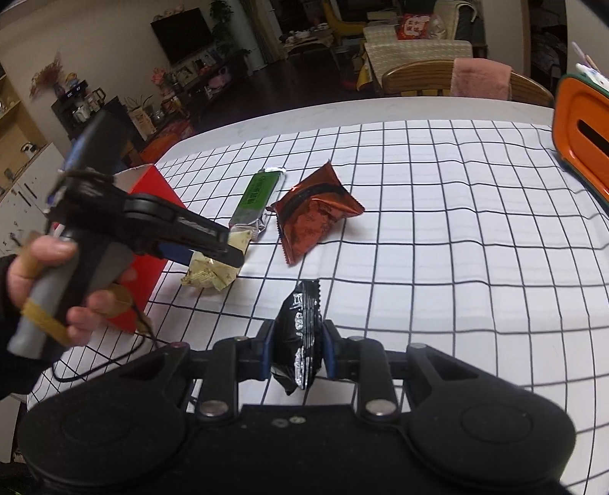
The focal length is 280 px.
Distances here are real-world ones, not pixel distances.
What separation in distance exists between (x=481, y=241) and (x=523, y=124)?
0.971ft

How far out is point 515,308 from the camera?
199 mm

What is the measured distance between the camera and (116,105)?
1797mm

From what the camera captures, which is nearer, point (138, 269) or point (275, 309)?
point (275, 309)

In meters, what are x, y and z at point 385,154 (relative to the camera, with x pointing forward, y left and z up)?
(0.383, -0.116, 0.134)

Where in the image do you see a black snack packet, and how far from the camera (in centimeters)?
(300, 336), 11.8 centimeters

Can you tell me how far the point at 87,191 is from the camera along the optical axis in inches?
5.58

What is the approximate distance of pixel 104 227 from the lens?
16.7cm

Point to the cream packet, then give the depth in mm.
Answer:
(212,269), 275 mm

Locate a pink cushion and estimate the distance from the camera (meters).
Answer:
(480, 81), 0.503 meters

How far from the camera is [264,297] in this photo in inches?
11.33

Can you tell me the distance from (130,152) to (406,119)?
110.2 centimetres

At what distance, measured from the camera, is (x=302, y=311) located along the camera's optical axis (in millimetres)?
124

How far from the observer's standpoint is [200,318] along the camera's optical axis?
0.293 metres

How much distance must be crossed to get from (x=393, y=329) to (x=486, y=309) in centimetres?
8.8

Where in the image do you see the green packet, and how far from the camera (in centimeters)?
(257, 197), 36.6 centimeters

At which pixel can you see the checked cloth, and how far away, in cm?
[458,229], 27.0 cm

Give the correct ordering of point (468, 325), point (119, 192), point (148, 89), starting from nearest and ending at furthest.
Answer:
point (119, 192), point (468, 325), point (148, 89)

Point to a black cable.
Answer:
(98, 368)

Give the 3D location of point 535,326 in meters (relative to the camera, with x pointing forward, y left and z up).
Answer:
(0.182, -0.204, -0.066)

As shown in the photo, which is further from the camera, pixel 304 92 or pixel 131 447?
pixel 304 92

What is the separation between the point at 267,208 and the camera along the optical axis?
33.8cm

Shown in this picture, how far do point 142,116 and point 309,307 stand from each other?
2855 millimetres
